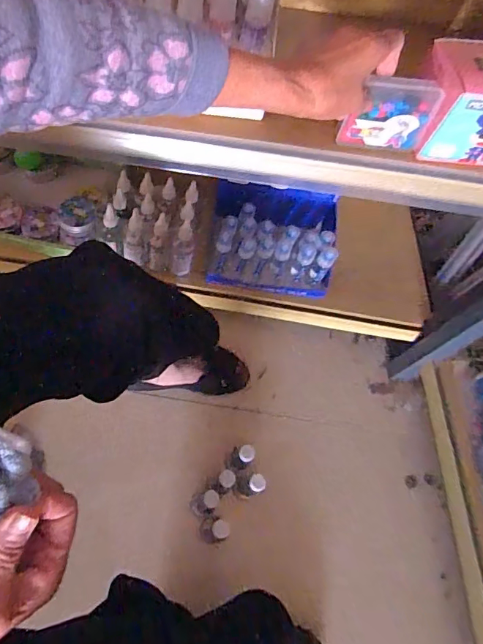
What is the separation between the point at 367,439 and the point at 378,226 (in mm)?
366

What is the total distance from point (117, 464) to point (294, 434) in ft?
1.051

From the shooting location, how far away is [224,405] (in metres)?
0.846

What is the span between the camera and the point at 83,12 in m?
0.213

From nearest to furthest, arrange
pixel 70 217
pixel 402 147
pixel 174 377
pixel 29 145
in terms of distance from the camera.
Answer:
pixel 29 145 < pixel 402 147 < pixel 70 217 < pixel 174 377

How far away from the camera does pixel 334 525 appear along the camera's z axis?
853 millimetres

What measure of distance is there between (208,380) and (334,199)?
14.62 inches

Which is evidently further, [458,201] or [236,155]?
[458,201]

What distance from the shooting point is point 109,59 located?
240mm

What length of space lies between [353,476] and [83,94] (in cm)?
78.1

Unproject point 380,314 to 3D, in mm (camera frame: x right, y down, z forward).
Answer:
(225, -30, 836)

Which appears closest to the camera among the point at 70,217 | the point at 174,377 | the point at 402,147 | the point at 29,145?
the point at 29,145

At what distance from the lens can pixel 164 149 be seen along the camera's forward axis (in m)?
0.466

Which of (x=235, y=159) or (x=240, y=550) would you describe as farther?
(x=240, y=550)

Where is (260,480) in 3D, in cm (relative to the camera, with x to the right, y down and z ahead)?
(1.6, 21.1, 72.0)

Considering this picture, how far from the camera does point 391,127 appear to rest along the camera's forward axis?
47.4 cm

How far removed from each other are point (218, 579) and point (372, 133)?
0.664m

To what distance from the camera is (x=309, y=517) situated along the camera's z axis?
0.852 metres

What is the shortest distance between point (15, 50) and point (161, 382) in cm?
61.3

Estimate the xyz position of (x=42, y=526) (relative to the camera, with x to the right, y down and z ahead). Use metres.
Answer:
(-0.139, 0.133, 0.320)

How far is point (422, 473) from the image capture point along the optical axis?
88.1 cm

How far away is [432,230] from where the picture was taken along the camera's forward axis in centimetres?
90.5
